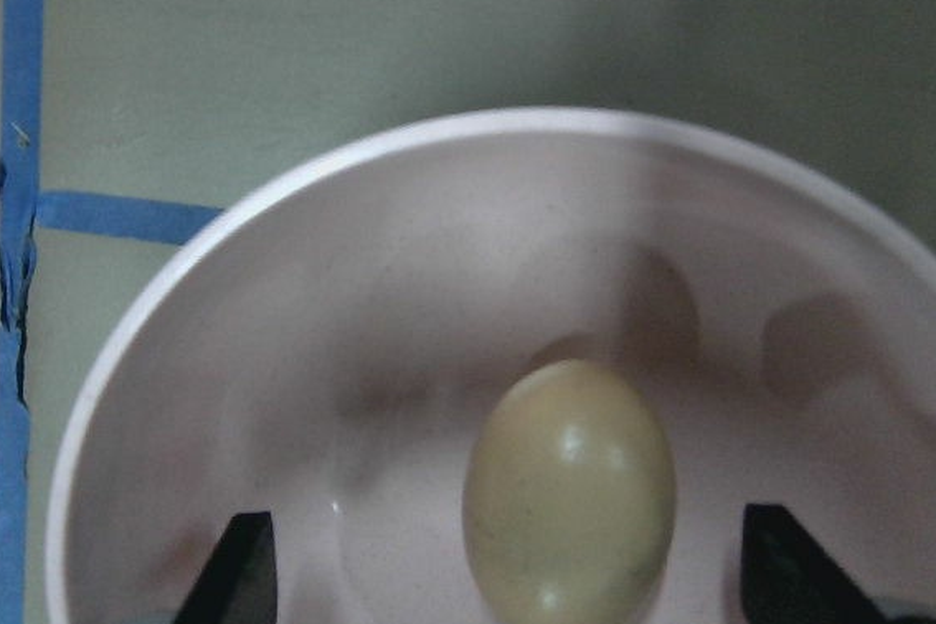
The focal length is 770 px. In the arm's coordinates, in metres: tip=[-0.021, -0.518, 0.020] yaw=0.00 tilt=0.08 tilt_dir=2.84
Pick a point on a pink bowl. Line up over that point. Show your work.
Pink bowl: at (159, 335)
Spot straight below the gripper: (502, 530)
Offset right in the picture ≈ -0.052 m
Offset up in the picture ≈ 0.049 m
Picture right, in the arm's axes = (cos(yaw), sin(yaw)) = (cos(0.00), sin(0.00)) = (1.000, 0.000)
Picture up, in the arm's axes = (-sin(yaw), cos(yaw)) = (0.000, 1.000)
Move = offset right * picture right + offset up * picture up = -0.052 * (1.000, 0.000) + 0.049 * (0.000, 1.000) = (-0.052, 0.049) m
New position = tip + move = (-0.021, -0.518) + (-0.052, 0.049) = (-0.073, -0.469) m
Length of the move = sqrt((-0.052)^2 + 0.049^2) = 0.071 m
Lined up already (within 0.02 m)? 0.071 >= 0.02, so no
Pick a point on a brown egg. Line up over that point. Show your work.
Brown egg: at (573, 499)
Spot straight below the gripper: (502, 530)
Offset right in the picture ≈ 0.014 m
Offset up in the picture ≈ 0.012 m
Picture right, in the arm's axes = (cos(yaw), sin(yaw)) = (cos(0.00), sin(0.00)) = (1.000, 0.000)
Picture up, in the arm's axes = (-sin(yaw), cos(yaw)) = (0.000, 1.000)
Move = offset right * picture right + offset up * picture up = 0.014 * (1.000, 0.000) + 0.012 * (0.000, 1.000) = (0.014, 0.012) m
New position = tip + move = (-0.021, -0.518) + (0.014, 0.012) = (-0.007, -0.506) m
Length of the move = sqrt(0.014^2 + 0.012^2) = 0.018 m
Lined up already (within 0.02 m)? 0.018 < 0.02, so yes
